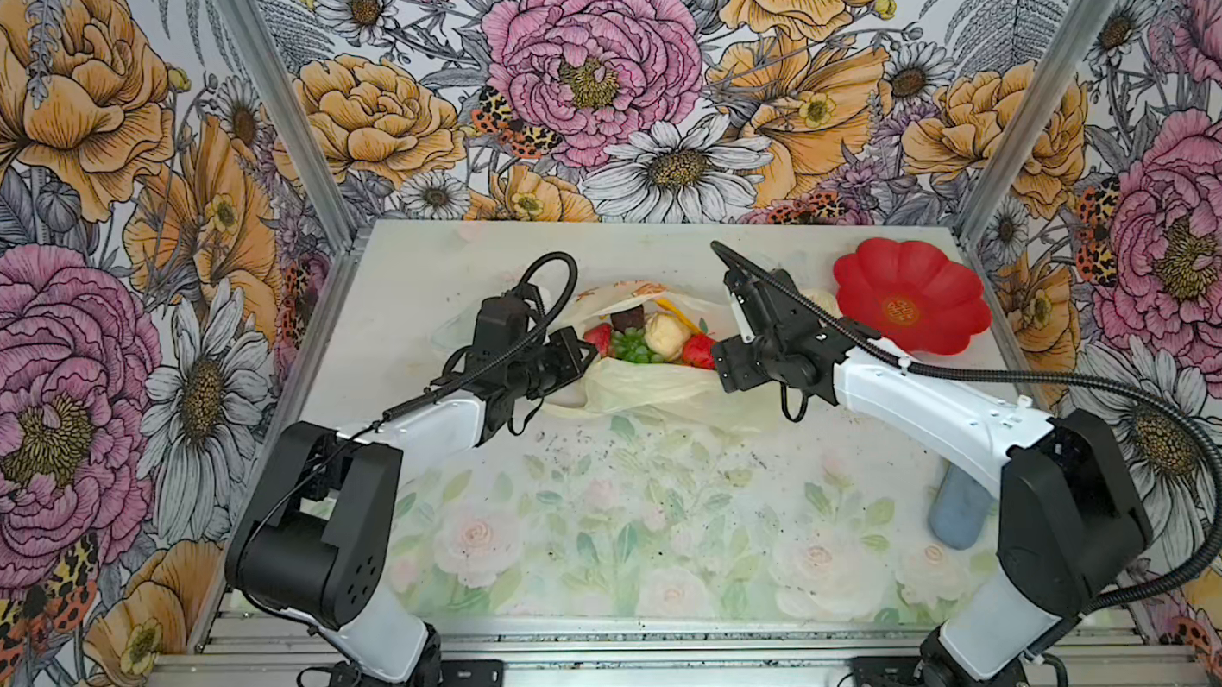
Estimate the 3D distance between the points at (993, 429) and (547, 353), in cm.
50.6
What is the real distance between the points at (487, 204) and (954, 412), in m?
0.927
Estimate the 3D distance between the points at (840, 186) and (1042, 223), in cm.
32.8
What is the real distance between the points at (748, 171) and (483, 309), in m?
0.624
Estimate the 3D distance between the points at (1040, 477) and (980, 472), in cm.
6.7
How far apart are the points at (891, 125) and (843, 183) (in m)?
0.137
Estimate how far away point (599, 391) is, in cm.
90.6
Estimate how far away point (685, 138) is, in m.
1.124
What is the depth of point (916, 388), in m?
0.560
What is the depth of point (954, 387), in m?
0.554
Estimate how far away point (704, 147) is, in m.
1.135
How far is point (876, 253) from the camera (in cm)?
116.2
